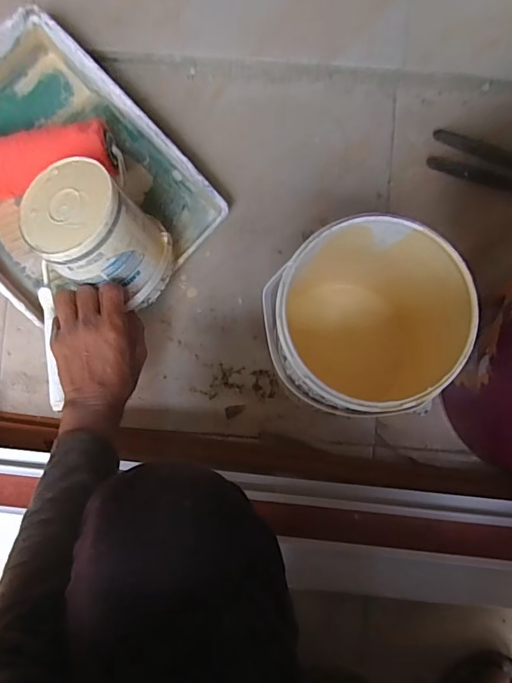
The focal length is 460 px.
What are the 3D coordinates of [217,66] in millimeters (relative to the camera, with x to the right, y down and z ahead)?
(-53, -357, 692)

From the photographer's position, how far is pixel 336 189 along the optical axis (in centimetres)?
66.7

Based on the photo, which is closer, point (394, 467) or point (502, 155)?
point (394, 467)

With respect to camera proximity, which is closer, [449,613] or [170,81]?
[449,613]

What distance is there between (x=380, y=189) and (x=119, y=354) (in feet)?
1.36

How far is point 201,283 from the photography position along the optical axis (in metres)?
0.63

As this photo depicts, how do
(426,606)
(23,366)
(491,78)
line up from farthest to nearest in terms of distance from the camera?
(491,78), (23,366), (426,606)

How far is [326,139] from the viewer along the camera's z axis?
0.68 metres

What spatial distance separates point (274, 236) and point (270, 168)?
90mm

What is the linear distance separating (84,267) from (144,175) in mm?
201

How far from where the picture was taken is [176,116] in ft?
2.22

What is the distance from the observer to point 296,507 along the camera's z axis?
1.683ft

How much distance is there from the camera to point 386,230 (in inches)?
18.34

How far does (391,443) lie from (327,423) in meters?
0.09

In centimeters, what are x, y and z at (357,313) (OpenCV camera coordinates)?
(12.4, -3.0, 58.9)

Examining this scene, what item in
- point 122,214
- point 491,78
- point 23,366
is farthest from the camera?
point 491,78

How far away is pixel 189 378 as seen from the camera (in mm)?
598

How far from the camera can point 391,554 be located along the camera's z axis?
51.5 cm

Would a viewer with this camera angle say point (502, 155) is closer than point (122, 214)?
No

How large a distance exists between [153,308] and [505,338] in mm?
408

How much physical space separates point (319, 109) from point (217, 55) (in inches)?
6.01

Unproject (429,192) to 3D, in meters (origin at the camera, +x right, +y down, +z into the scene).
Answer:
(0.227, -0.188, 0.656)

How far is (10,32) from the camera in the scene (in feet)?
2.08
